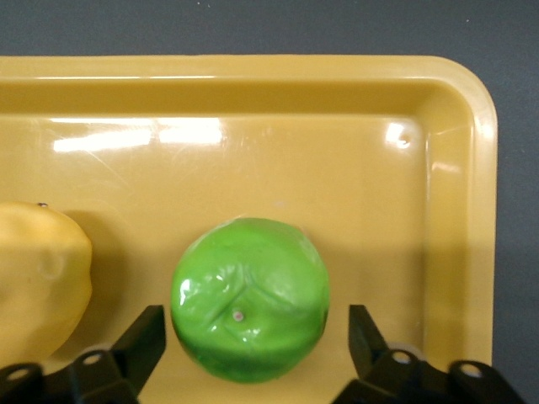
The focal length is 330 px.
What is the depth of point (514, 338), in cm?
19.8
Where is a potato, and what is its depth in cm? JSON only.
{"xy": [38, 283], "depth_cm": 14.9}
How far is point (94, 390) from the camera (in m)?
0.085
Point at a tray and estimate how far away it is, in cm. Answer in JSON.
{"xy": [252, 93], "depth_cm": 18.1}
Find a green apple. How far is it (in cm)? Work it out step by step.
Location: (250, 300)
Edge pixels: (250, 218), (250, 382)
Size in pixels = 382 - 218 = 164 px
Real size: about 6.8 cm
Depth = focal length * real size / size in pixels = 330 * 6.8 / 164 = 13.7 cm
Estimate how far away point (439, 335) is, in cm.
18.8
